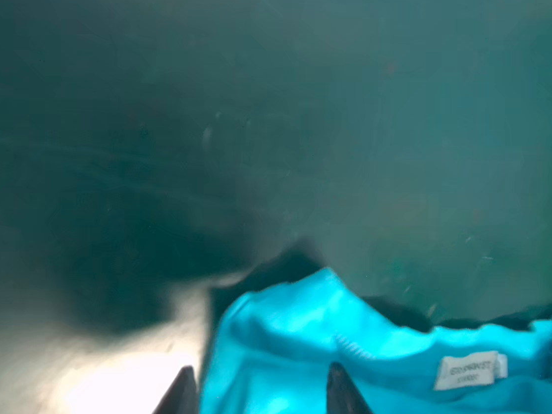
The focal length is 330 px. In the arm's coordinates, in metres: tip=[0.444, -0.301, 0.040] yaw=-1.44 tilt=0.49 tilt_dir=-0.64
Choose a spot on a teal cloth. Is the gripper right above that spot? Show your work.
Teal cloth: at (291, 327)
Spot straight below the gripper: (236, 317)
Gap right in the picture: about 0.018 m
Gap up in the picture: about -0.004 m
Picture right, in the arm's axes = (cos(yaw), sin(yaw)) = (cos(-1.44), sin(-1.44)) = (0.130, -0.991)
Picture up, in the arm's axes = (-sin(yaw), cos(yaw)) = (0.991, 0.130)
Move = gap right * picture right + gap up * picture up = 0.018 * (0.130, -0.991) + (-0.004) * (0.991, 0.130) = (-0.002, -0.018) m
Target = tip + move = (0.444, -0.301) + (-0.002, -0.018) = (0.442, -0.319) m
Distance to move = sqrt((-0.002)^2 + (-0.018)^2) = 0.018 m
Lined up (within 0.02 m)? 0.018 < 0.02, so yes
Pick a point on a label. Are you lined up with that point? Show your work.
Label: at (473, 371)
Spot straight below the gripper: (236, 317)
Gap right in the picture: about 0.113 m
Gap up in the picture: about -0.045 m
Picture right, in the arm's axes = (cos(yaw), sin(yaw)) = (cos(-1.44), sin(-1.44)) = (0.130, -0.991)
Picture up, in the arm's axes = (-sin(yaw), cos(yaw)) = (0.991, 0.130)
Move = gap right * picture right + gap up * picture up = 0.113 * (0.130, -0.991) + (-0.045) * (0.991, 0.130) = (-0.030, -0.118) m
Target = tip + move = (0.444, -0.301) + (-0.030, -0.118) = (0.414, -0.419) m
Distance to move = sqrt((-0.030)^2 + (-0.118)^2) = 0.122 m
Lined up (within 0.02 m)? 0.122 >= 0.02, so no
